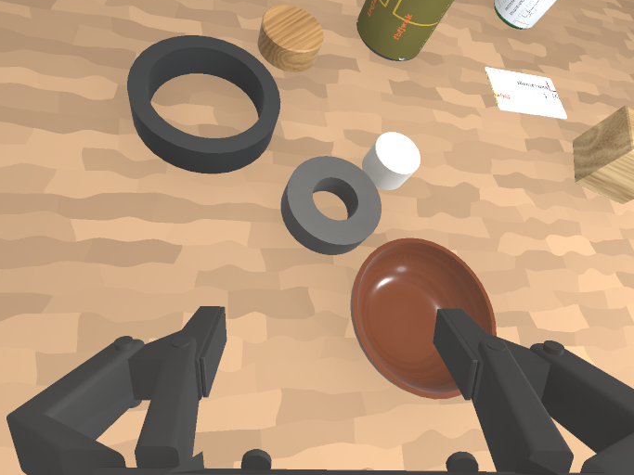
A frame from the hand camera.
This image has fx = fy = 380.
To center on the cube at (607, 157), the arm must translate right.
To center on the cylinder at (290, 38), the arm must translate left.
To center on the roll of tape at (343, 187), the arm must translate right.
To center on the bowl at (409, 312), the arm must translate right.
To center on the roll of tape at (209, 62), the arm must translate left.
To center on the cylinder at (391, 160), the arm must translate right.
